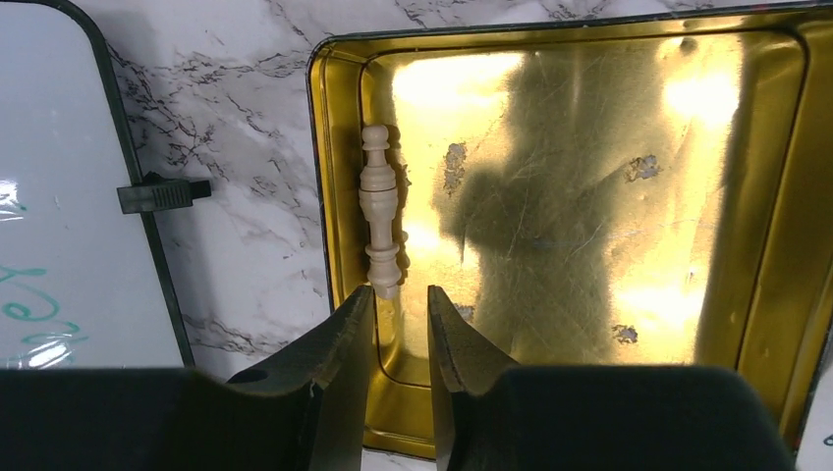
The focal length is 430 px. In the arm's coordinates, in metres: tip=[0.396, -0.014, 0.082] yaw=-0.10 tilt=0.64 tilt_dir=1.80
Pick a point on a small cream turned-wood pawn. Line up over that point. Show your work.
Small cream turned-wood pawn: pixel (377, 193)
Spot straight below the gripper: (434, 246)
Offset right in the picture ≈ -0.022 m
Offset up in the picture ≈ 0.028 m
Picture right, in the arm's axes = (cos(yaw), sin(yaw)) = (cos(-0.10), sin(-0.10)) = (0.995, -0.100)
Picture up, in the arm's axes = (-sin(yaw), cos(yaw)) = (0.100, 0.995)
Move = offset right × picture right + offset up × picture up = -0.022 × (0.995, -0.100) + 0.028 × (0.100, 0.995) = (-0.019, 0.030) m
Goal = tip + move = (0.396, -0.014) + (-0.019, 0.030) = (0.377, 0.016) m
Distance to move = √((-0.019)² + 0.030²) = 0.036 m
Lined up before moving (within 0.02 m)? 0.036 ≥ 0.02, so no
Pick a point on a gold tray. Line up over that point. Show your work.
Gold tray: pixel (611, 149)
Spot straight below the gripper: (434, 246)
Offset right in the picture ≈ 0.074 m
Offset up in the picture ≈ 0.048 m
Picture right, in the arm's axes = (cos(yaw), sin(yaw)) = (cos(-0.10), sin(-0.10)) = (0.995, -0.100)
Picture up, in the arm's axes = (-sin(yaw), cos(yaw)) = (0.100, 0.995)
Move = offset right × picture right + offset up × picture up = 0.074 × (0.995, -0.100) + 0.048 × (0.100, 0.995) = (0.078, 0.040) m
Goal = tip + move = (0.396, -0.014) + (0.078, 0.040) = (0.474, 0.026) m
Distance to move = √(0.078² + 0.040²) = 0.088 m
Lined up before moving (within 0.02 m)? 0.088 ≥ 0.02, so no
